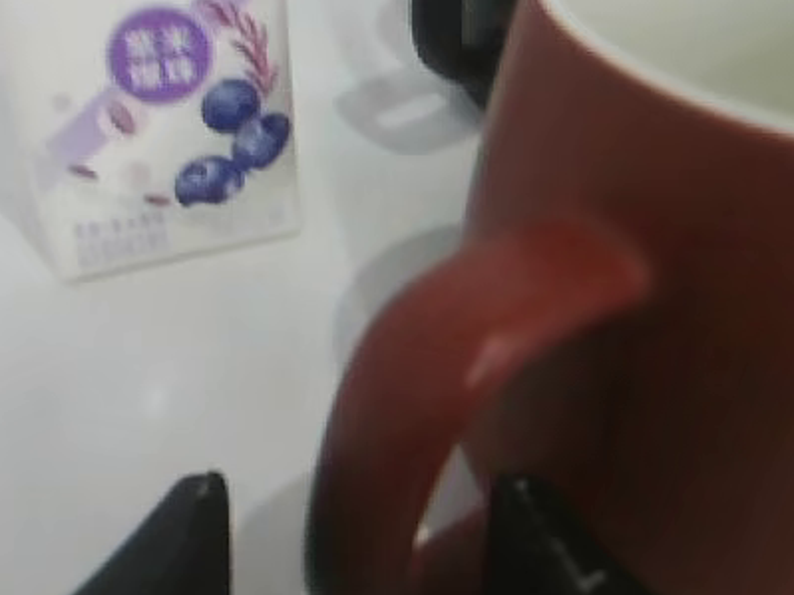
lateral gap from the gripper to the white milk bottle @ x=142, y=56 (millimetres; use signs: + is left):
38
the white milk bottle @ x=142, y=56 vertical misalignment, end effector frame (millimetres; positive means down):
-47
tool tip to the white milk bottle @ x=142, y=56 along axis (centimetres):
8.1
